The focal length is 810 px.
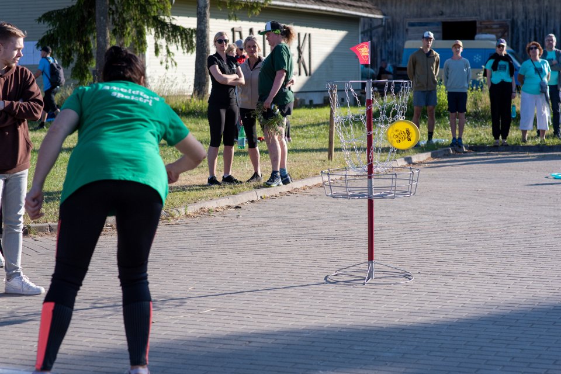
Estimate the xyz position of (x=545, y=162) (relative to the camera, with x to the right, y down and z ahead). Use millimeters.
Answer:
(4963, -465, 15180)

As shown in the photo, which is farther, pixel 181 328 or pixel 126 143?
pixel 181 328

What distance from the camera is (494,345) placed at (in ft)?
16.0

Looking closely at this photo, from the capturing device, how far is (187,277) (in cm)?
675

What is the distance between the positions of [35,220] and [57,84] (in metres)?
12.9

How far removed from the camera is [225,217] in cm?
978

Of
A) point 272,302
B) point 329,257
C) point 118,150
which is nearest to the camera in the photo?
point 118,150

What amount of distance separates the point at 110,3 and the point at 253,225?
54.4 feet

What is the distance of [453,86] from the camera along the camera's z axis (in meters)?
16.9

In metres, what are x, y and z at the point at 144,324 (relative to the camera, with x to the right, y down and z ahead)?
(-0.70, 0.70, 4.13)

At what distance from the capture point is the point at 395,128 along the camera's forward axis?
6.10 metres

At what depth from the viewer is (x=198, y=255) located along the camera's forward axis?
7.65 metres

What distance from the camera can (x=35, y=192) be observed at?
416 cm

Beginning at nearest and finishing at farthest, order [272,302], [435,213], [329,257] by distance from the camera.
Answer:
[272,302]
[329,257]
[435,213]

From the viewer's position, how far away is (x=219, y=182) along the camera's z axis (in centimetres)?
1176

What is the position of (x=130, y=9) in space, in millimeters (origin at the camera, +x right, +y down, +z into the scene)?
(-4306, -5111, 23281)

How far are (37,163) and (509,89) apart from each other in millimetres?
14002

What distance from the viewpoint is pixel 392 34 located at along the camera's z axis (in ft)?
135

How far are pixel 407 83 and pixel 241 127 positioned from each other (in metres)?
8.99

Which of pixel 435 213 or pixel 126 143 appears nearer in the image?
pixel 126 143

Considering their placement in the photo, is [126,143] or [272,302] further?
[272,302]

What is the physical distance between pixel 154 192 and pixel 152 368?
1.11m

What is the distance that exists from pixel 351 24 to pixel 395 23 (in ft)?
9.18
